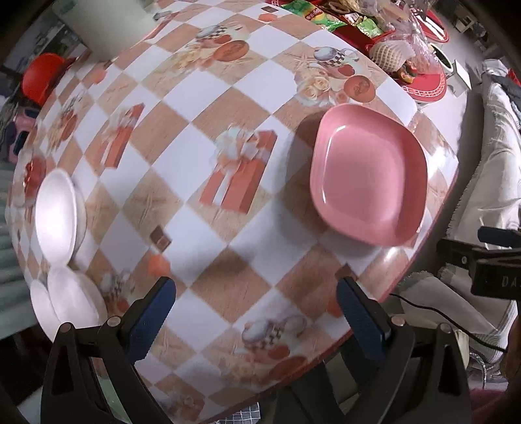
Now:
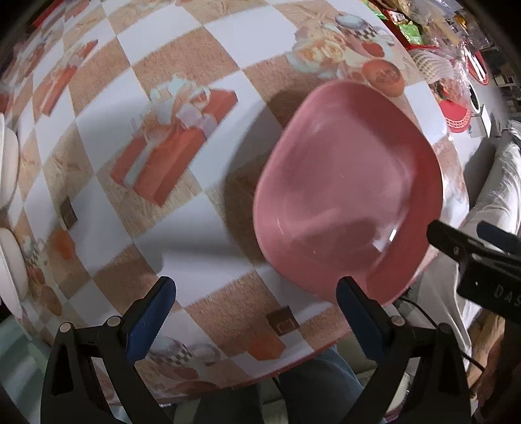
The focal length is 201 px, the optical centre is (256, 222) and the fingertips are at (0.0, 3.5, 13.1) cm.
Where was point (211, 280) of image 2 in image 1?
[291, 256]
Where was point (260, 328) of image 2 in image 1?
[332, 286]
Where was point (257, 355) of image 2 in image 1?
[335, 313]
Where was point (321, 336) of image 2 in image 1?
[378, 283]
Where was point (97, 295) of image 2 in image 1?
[195, 301]
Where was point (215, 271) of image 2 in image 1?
[293, 249]
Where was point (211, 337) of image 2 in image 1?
[298, 306]
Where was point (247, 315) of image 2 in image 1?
[321, 277]
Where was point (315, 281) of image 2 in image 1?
[366, 235]
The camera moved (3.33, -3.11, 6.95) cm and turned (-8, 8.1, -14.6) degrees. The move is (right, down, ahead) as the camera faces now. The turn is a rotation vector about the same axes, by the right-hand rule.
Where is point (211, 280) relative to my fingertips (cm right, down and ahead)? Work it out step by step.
In image 1: (291, 256)
Lens distortion: small
Corrected for the turn = (291, 256) rotated by (8, -8.1, 14.6) degrees = (256, 232)
Shift in y = 232 - 280 = -48 px
Pixels from centre = 232 - 222 = 10 px
Depth = (focal length · move down - pixels from centre · move ahead) / shift = (201 · (-3.11) - 10 · 6.95) / (-48) = (-625.11 - 69.5) / (-48) = -694.61 / (-48) = 14.5 cm
Right of the camera ≈ -3.4 cm
Down from the camera ≈ 4.4 cm
Offset = (right, down, depth) - fingertips = (-3.4, 4.4, 14.5) - (0.0, 3.5, 13.1) = (-3.4, 0.9, 1.4) cm
Is that point where the fingertips would close? maybe
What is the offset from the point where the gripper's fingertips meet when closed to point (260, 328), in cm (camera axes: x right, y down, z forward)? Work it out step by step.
In image 1: (332, 286)
Lens distortion: noticeable, but triangulation still works here
Corrected for the turn = (332, 286) rotated by (8, -8.1, 14.6) degrees = (285, 267)
Shift in y = 267 - 328 = -61 px
Pixels from centre = 267 - 222 = 45 px
Depth = (focal length · move down - pixels from centre · move ahead) / shift = (201 · (-3.11) - 45 · 6.95) / (-61) = (-625.11 - 312.75) / (-61) = -937.86 / (-61) = 15.4 cm
Right of the camera ≈ 0.4 cm
Down from the camera ≈ 9.0 cm
Offset = (right, down, depth) - fingertips = (0.4, 9.0, 15.4) - (0.0, 3.5, 13.1) = (0.4, 5.5, 2.3) cm
Is that point where the fingertips would close? no
